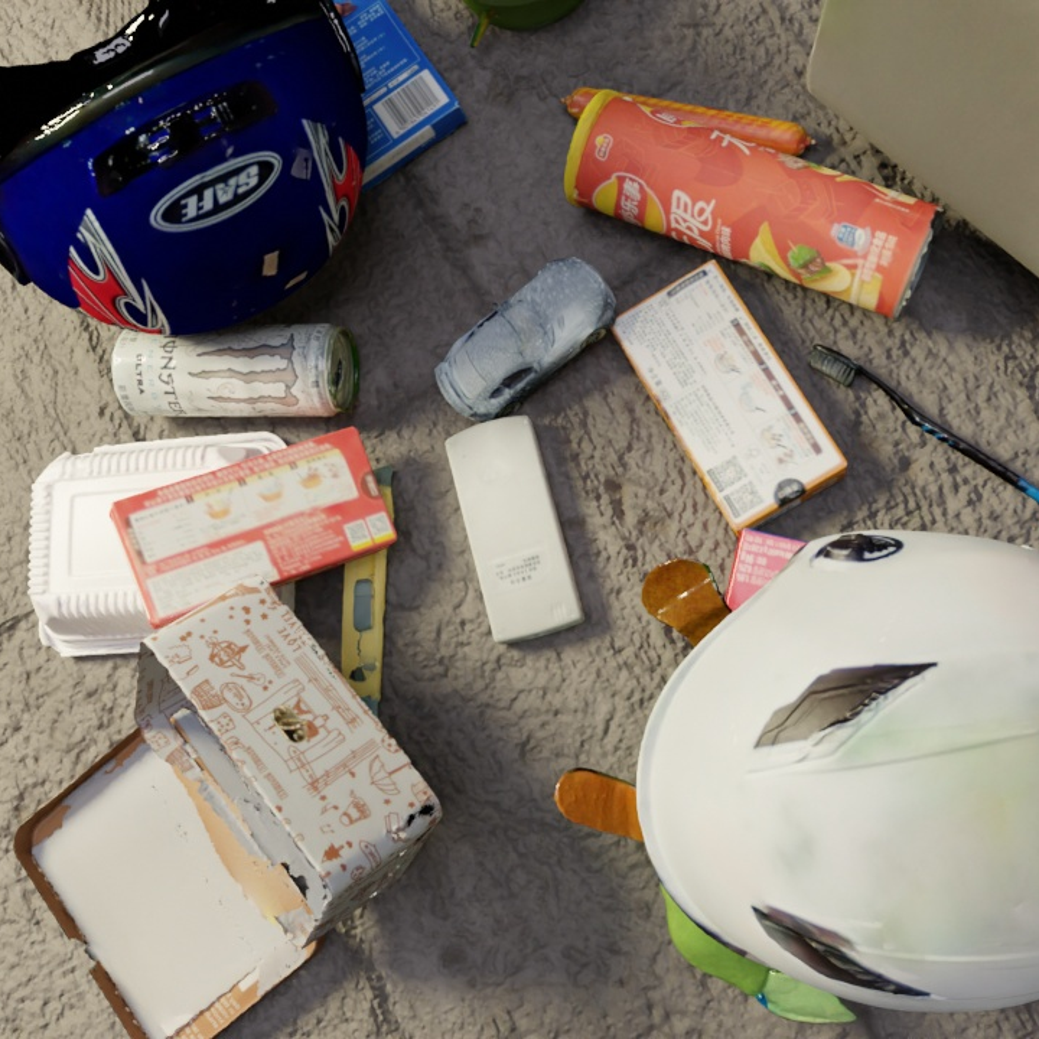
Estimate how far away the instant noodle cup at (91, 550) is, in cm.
82.8
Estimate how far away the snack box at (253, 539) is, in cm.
77.9
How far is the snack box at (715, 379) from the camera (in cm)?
78.8
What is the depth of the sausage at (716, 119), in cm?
82.8
